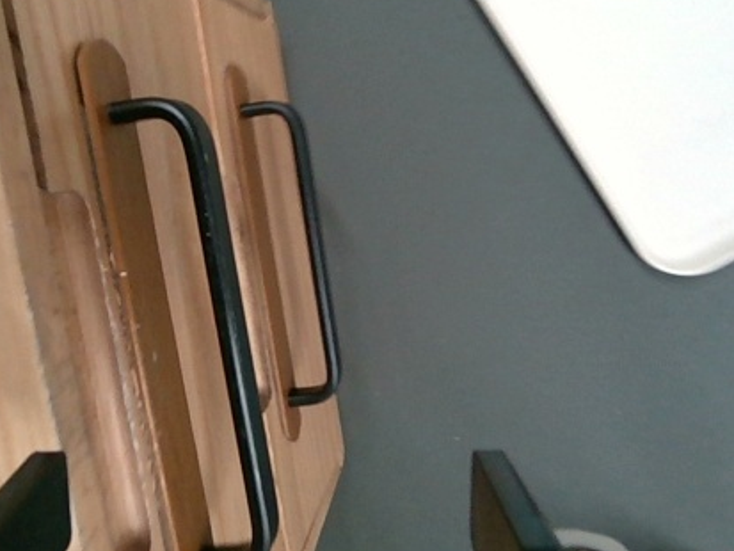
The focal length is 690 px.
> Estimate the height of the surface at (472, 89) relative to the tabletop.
Around 0 mm.
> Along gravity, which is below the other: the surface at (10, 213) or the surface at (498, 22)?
The surface at (498, 22).
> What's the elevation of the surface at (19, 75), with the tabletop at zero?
Around 329 mm.
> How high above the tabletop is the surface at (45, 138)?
Around 325 mm.
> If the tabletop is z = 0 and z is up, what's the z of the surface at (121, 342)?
Around 308 mm.
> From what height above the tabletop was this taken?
Around 489 mm.
